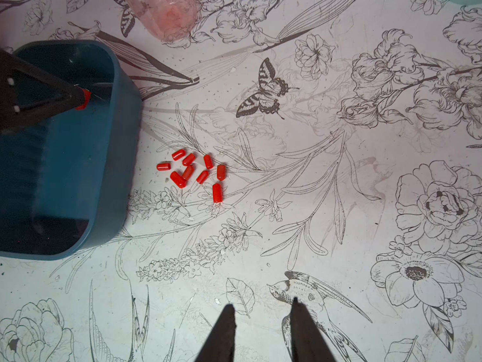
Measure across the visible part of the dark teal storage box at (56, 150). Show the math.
Real span ≈ 24.4 cm
Opposite edges: (36, 259), (78, 40)
Span in pixels = √((78 - 36)² + (259 - 40)²) = 223 px
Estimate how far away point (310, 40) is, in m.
0.311
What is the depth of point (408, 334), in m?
0.248
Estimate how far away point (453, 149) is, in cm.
27.1
